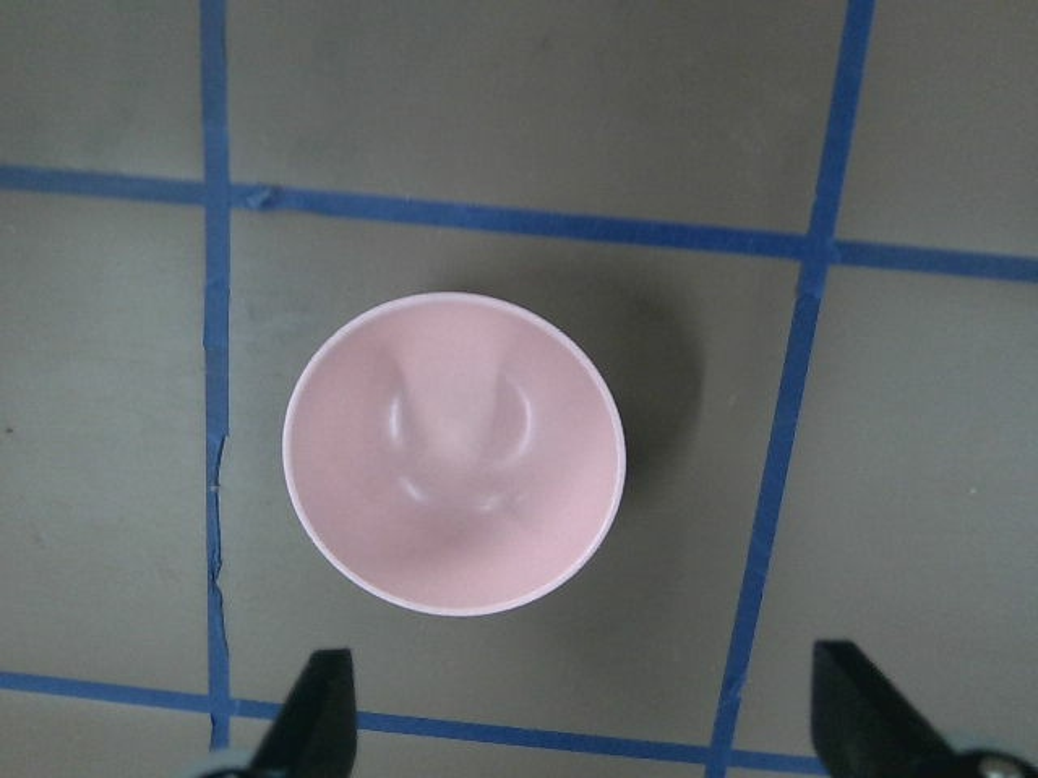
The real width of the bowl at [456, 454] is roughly 4.7 inches.
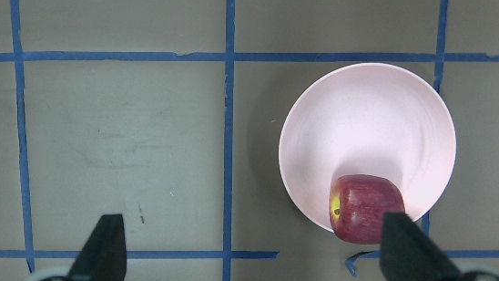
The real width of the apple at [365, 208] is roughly 3.0 inches.
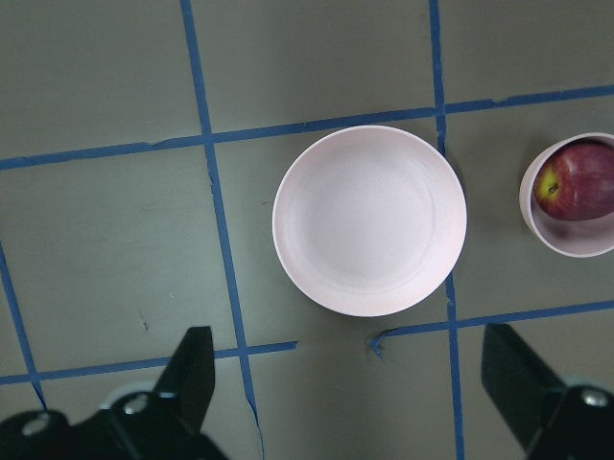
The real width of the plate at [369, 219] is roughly 7.8 inches.
